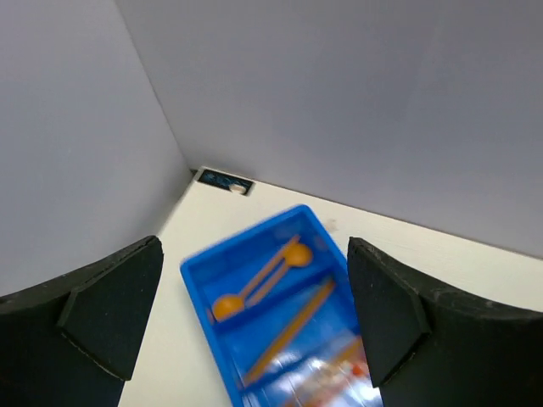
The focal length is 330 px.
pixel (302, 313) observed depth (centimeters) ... 46.7
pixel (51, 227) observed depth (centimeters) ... 42.1
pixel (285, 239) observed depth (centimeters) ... 51.3
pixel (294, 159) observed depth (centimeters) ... 52.9
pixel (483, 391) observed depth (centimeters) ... 6.0
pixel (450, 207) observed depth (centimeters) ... 47.5
